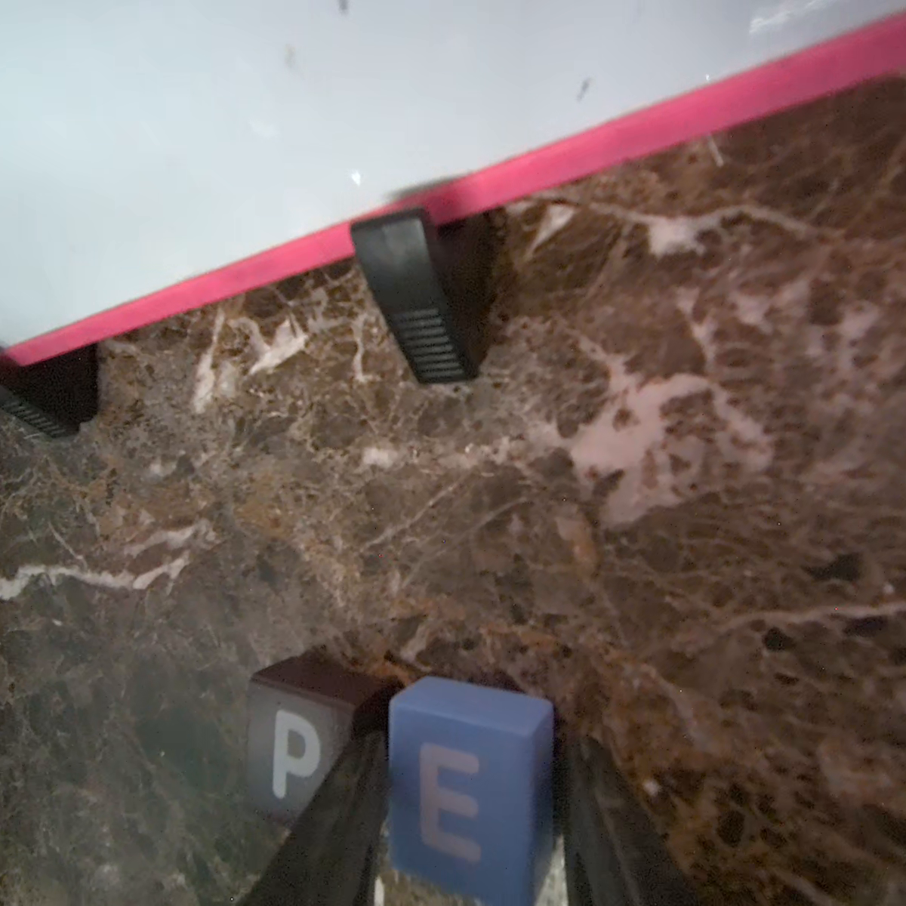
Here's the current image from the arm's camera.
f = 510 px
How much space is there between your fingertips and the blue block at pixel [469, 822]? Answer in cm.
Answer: 1.0 cm
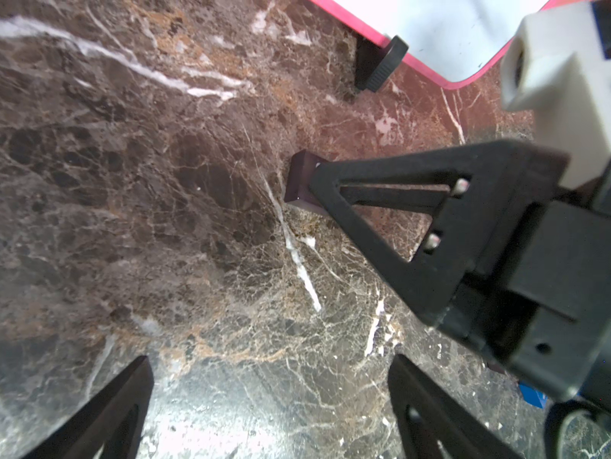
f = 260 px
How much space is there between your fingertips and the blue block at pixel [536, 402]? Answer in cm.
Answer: 38.2 cm
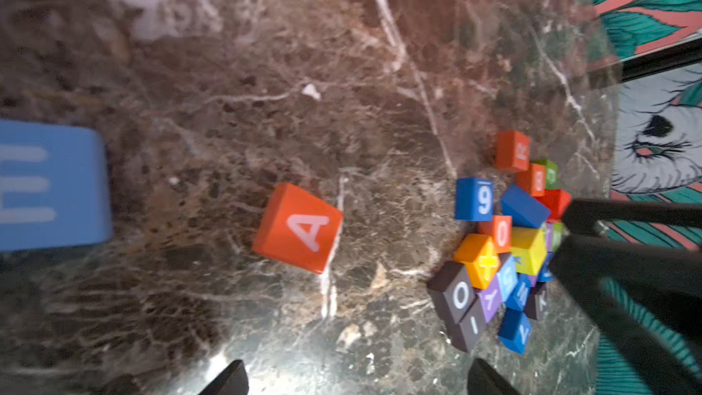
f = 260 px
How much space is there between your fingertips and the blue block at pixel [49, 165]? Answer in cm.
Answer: 10.7 cm
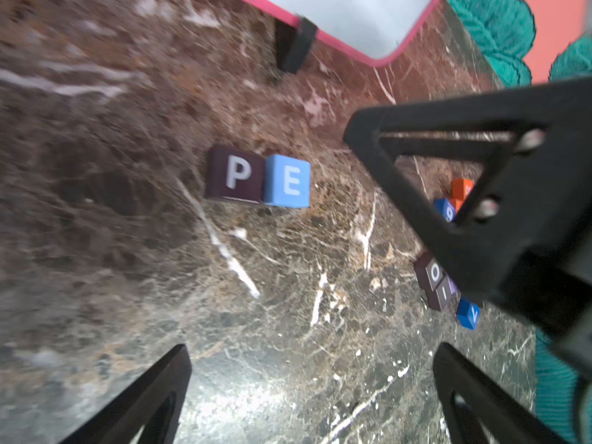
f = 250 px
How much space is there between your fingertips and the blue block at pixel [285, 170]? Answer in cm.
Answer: 10.7 cm
